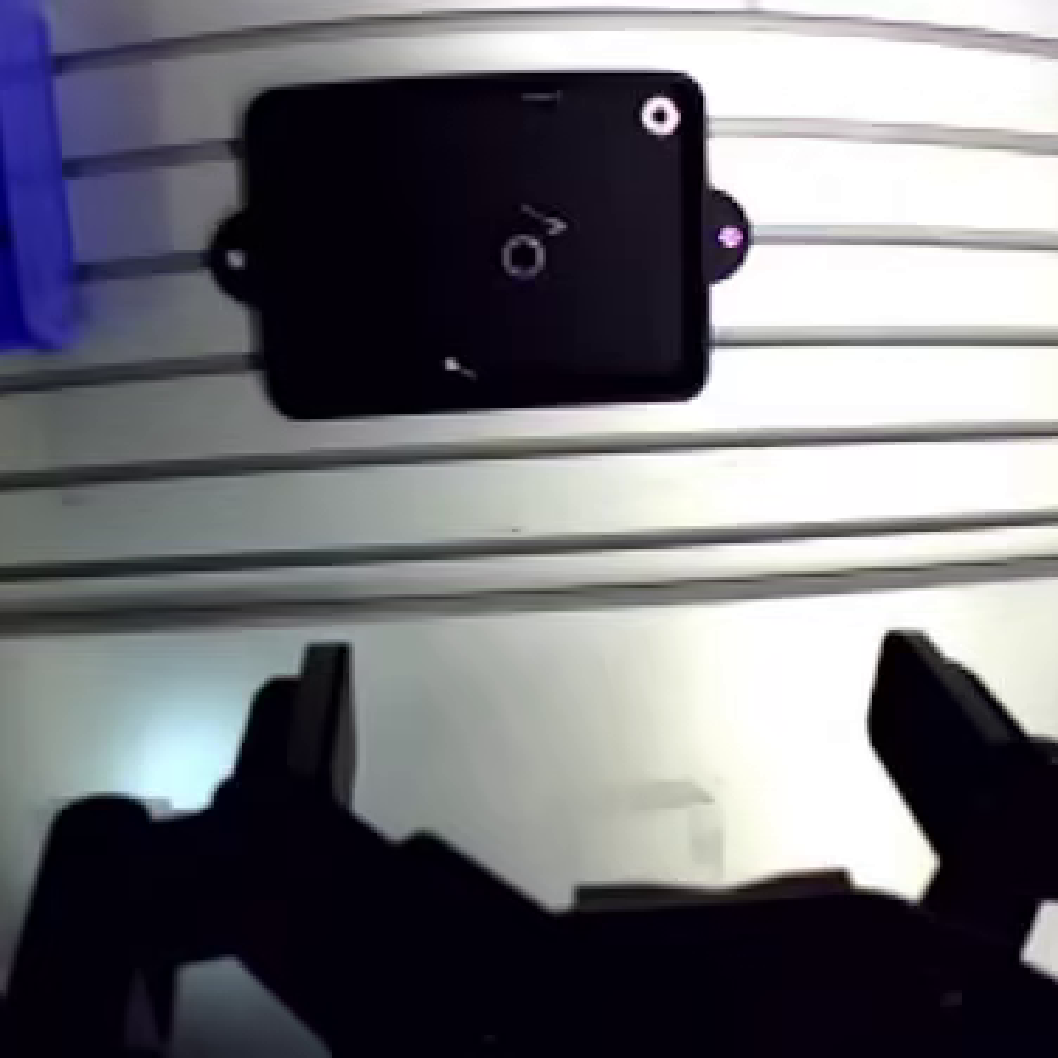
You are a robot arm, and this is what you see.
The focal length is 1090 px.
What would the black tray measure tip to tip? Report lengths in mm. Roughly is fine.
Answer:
249 millimeters
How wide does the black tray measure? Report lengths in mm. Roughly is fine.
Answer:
153 millimeters
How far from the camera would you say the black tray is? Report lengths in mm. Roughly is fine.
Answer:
473 millimeters
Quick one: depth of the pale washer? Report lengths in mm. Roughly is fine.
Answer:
446 millimeters
